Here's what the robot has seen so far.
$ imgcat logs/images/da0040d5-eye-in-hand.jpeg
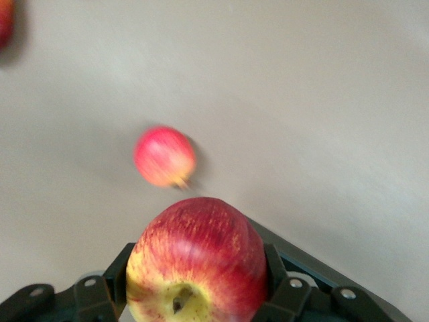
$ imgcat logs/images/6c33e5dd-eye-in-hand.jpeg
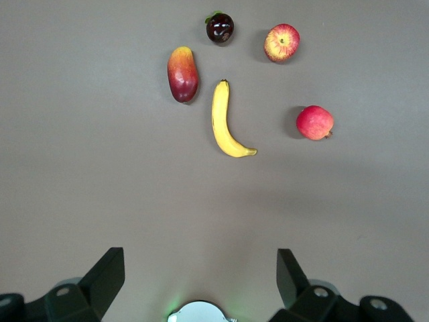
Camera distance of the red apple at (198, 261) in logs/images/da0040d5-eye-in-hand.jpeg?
4 inches from the camera.
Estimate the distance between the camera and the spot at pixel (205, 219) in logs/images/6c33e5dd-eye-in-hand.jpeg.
Roughly 27 inches from the viewpoint.
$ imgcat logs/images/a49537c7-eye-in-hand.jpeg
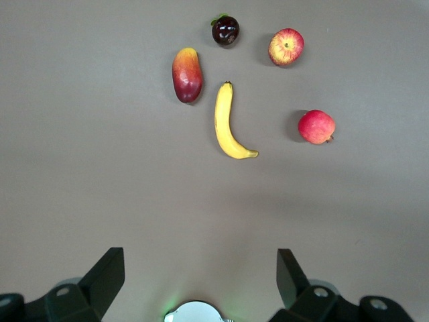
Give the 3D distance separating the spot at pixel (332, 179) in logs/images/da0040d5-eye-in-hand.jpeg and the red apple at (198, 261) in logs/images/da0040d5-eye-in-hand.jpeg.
That's roughly 12 inches.
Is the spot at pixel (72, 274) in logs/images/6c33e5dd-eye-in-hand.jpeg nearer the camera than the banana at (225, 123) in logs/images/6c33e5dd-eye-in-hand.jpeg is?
No
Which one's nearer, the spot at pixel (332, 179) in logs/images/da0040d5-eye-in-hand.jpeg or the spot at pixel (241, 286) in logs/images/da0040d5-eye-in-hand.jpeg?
The closer one is the spot at pixel (241, 286) in logs/images/da0040d5-eye-in-hand.jpeg.
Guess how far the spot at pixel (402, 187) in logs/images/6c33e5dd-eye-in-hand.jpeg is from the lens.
26 inches.
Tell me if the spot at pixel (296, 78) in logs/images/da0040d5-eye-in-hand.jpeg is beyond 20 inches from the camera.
No
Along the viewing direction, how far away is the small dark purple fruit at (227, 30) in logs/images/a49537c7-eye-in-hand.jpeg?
22 inches.
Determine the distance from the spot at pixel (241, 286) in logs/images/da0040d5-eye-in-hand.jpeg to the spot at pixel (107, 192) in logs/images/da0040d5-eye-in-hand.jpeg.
It's about 13 inches.
